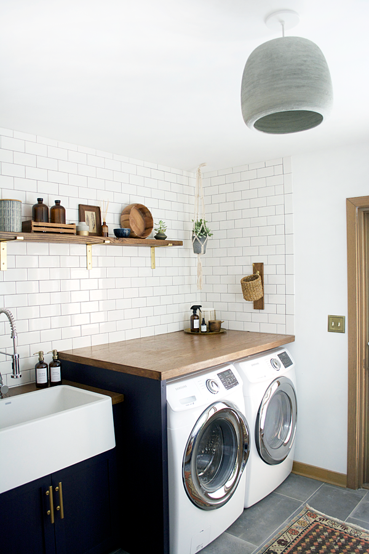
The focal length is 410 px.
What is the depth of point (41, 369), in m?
2.494
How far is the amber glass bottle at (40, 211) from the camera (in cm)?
252.3
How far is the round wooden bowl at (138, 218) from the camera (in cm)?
323.6
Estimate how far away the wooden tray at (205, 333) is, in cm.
348.1
